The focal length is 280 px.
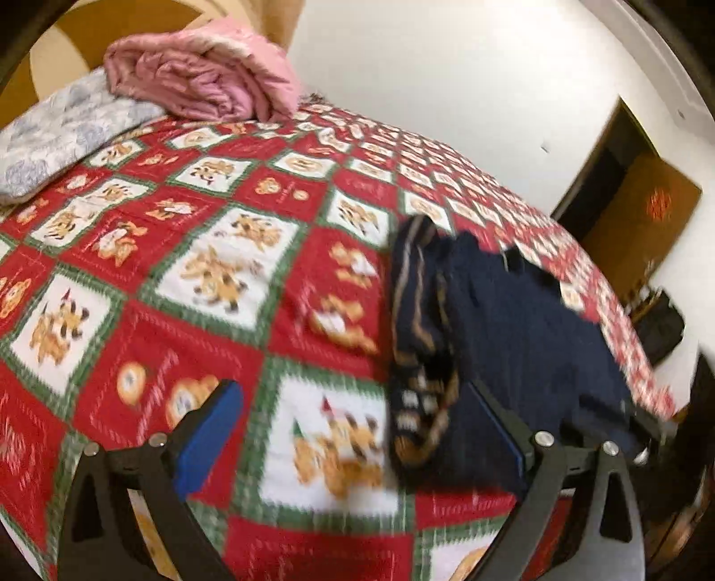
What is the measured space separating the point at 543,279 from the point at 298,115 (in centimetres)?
69.3

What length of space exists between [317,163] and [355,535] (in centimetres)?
42.3

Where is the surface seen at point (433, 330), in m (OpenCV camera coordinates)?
(0.055, 0.016, 0.172)

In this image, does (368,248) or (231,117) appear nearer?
(368,248)

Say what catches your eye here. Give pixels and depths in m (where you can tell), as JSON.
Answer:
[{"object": "red-and-green patchwork quilt", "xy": [214, 278], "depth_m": 0.171}, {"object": "folded pink blanket", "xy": [201, 80]}, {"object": "grey-patterned pillow", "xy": [59, 134]}]

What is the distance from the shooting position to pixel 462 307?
8.58 inches

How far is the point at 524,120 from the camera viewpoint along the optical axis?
139.8 centimetres

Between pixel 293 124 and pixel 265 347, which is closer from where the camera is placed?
pixel 265 347

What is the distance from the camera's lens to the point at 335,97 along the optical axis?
1413mm

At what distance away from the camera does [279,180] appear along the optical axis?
0.303m

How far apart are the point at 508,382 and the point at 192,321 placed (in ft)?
0.763

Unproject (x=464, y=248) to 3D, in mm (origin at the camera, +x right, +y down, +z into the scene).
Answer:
(129, -63, 284)

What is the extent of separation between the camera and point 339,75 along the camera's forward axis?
1.291m

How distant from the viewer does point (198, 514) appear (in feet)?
0.268

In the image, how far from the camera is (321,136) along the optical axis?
1.494 feet

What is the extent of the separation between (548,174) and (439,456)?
2.535 m

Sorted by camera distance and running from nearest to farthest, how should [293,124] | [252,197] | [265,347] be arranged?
[265,347], [252,197], [293,124]

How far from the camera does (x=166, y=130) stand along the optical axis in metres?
0.316
